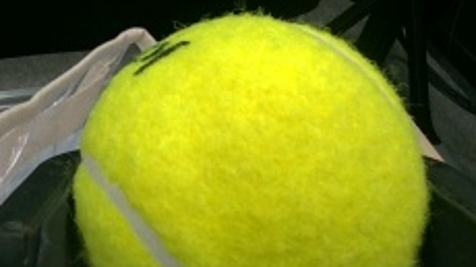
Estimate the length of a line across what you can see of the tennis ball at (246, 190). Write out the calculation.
Physical size ~ 5.9 cm
Edge pixels: (83, 234), (417, 145)
Size in pixels = sqrt((417 - 83)**2 + (234 - 145)**2) = 346 px
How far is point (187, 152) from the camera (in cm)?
6.7
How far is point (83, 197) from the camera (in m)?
0.078
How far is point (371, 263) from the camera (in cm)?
7.0
